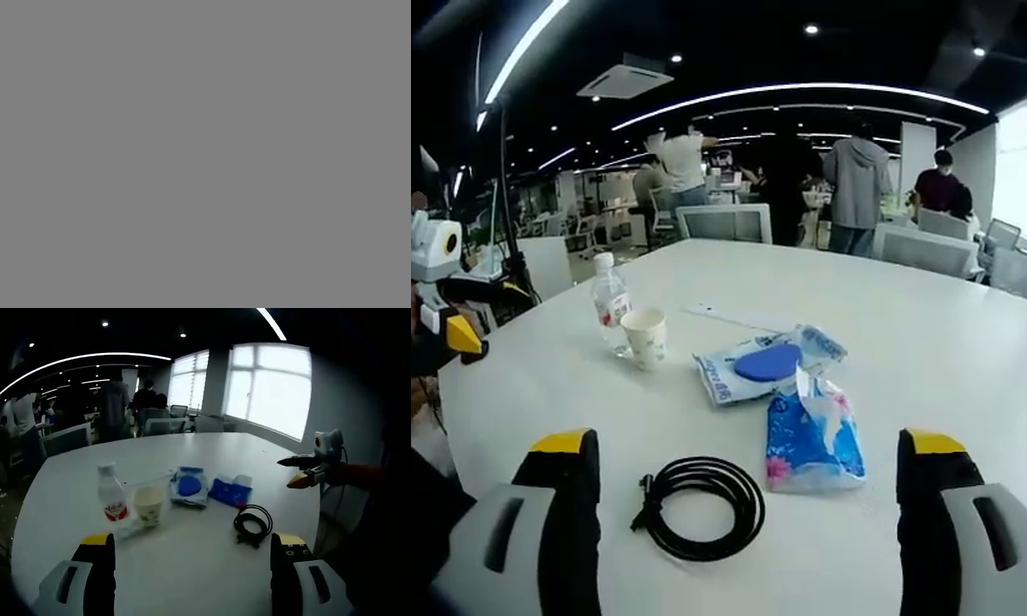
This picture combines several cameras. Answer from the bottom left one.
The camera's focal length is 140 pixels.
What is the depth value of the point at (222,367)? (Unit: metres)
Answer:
Approximately 2.475 metres
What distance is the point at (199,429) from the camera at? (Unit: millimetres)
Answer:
Approximately 1469 millimetres
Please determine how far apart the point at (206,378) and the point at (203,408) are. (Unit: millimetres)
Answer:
Approximately 857 millimetres
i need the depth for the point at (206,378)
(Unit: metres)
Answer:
Approximately 2.954 metres
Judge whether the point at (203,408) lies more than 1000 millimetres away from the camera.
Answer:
Yes
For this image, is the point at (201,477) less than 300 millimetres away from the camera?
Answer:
No
